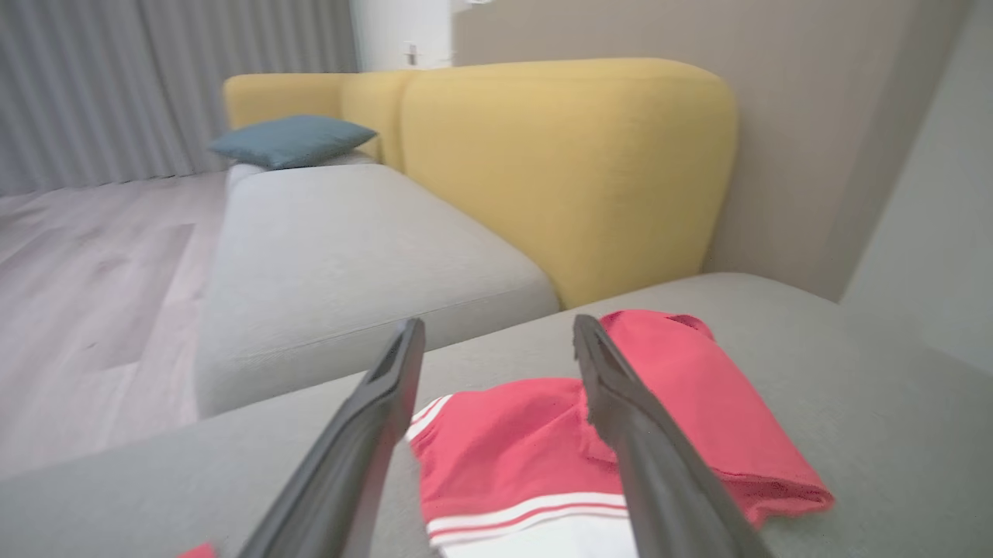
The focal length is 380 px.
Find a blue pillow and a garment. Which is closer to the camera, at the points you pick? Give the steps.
Blue pillow: pixel (291, 142), depth ≈ 136.7 cm
Garment: pixel (522, 490), depth ≈ 25.6 cm
Comparison: 25.6 < 136.7
Answer: garment
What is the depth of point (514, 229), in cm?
83.2
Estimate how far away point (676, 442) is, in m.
0.065
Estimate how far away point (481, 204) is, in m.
0.946
